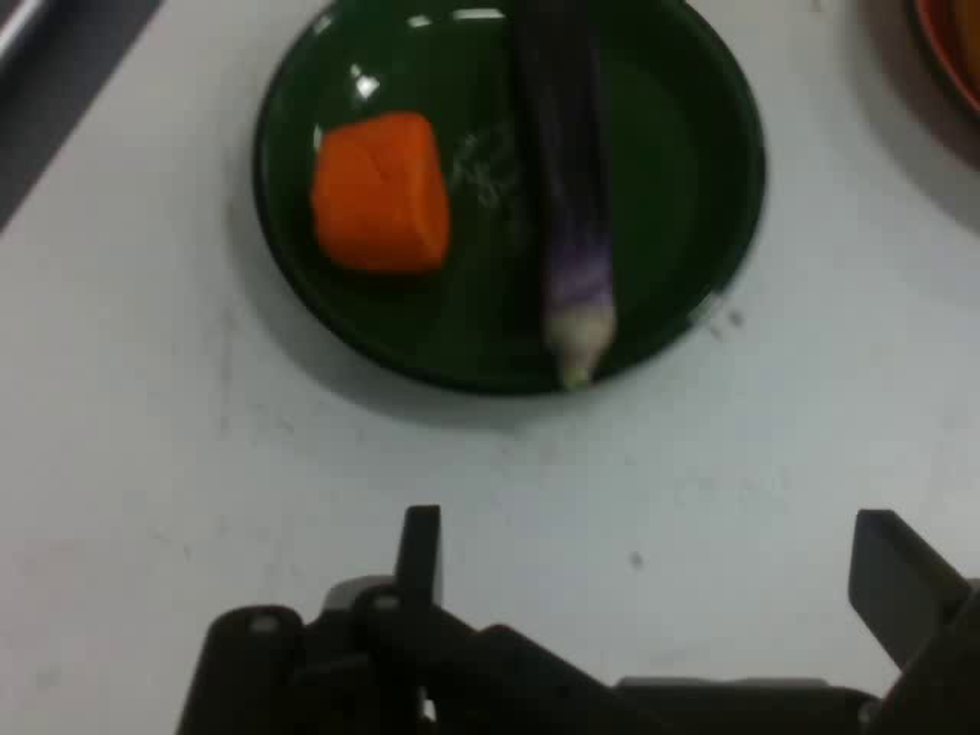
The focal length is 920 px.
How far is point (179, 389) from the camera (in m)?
0.396
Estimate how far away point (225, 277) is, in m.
0.412
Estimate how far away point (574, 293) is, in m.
0.362
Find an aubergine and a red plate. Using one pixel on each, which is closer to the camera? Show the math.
Aubergine: at (562, 186), depth ~ 37.8 cm
Red plate: at (953, 46), depth ~ 43.5 cm
Comparison: 37.8 < 43.5
Closer to the camera: aubergine
